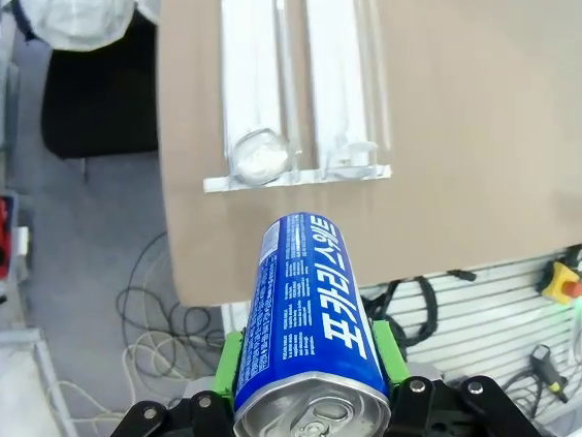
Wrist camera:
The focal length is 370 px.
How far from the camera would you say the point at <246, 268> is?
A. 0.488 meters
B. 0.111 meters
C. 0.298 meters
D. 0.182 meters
A. 0.488 meters
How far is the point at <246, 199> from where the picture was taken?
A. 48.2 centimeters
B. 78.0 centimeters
A. 48.2 centimeters
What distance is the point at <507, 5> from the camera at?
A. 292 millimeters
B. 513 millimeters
B. 513 millimeters
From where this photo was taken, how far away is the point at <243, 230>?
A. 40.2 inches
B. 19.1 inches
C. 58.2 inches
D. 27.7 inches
B. 19.1 inches
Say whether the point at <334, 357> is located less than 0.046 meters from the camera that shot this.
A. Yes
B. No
B. No
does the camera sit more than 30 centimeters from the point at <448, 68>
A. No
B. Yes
B. Yes
